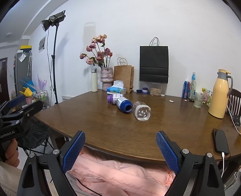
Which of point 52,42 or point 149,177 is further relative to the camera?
point 52,42

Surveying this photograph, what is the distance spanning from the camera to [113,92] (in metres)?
0.811

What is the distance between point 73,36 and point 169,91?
142.9 centimetres

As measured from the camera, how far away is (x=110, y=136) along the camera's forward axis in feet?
0.992

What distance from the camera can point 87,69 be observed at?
1.129 m

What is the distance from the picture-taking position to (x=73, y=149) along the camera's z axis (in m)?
0.073

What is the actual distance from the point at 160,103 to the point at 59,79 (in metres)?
1.528

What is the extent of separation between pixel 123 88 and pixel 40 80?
204.8 cm

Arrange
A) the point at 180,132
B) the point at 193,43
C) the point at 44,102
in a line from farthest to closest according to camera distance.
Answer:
1. the point at 44,102
2. the point at 193,43
3. the point at 180,132

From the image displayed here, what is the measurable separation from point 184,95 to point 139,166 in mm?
809

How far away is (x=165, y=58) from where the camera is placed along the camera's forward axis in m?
0.693

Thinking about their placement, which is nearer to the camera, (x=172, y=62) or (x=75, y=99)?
(x=75, y=99)

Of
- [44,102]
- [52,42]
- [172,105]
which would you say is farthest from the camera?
[44,102]

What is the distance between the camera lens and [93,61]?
0.902 meters

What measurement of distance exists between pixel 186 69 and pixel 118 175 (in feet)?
3.198

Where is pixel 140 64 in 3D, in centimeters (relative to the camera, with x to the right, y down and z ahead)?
(17.4, -29.0, 80.3)

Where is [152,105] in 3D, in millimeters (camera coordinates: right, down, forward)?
(201, 44, 597)

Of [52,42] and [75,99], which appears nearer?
[75,99]

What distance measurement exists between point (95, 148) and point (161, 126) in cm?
25.7

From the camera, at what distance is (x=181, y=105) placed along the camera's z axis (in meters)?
0.608

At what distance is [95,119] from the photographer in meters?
0.414

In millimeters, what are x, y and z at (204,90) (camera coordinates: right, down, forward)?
(797, -85, 678)

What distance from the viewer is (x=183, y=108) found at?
0.547 metres
